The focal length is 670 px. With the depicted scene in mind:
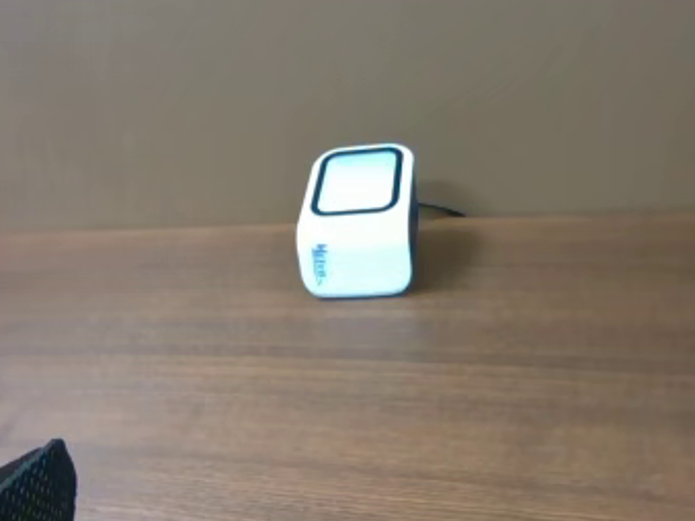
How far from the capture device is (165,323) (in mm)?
552

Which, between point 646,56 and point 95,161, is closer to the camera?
point 646,56

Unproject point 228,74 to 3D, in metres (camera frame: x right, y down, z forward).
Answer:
(-0.112, -0.177, 0.638)

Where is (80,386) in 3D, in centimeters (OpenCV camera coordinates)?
(-18.8, 8.9, 48.8)

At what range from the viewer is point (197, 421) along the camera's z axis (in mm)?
426

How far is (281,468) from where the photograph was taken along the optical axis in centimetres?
37.3

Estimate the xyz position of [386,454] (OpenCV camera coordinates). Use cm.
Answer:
(2.2, 10.6, 36.8)

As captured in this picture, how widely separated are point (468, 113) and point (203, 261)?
28.3cm

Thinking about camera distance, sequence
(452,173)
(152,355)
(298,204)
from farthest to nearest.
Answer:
(298,204), (452,173), (152,355)

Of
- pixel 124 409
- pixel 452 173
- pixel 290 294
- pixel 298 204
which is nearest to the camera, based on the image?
pixel 124 409

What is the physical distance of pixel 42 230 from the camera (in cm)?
80.1

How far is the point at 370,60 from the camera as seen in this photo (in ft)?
1.94

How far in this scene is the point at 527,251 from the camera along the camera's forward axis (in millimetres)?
552

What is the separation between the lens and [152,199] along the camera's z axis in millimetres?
735

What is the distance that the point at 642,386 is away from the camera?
0.38 meters

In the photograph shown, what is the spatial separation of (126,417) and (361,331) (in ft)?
0.55

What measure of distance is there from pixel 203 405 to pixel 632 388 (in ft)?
0.87

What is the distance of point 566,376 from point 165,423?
251 mm

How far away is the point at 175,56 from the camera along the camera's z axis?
2.114 feet

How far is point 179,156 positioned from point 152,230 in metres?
0.09

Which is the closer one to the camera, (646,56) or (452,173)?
(646,56)

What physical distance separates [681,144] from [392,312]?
0.29 meters
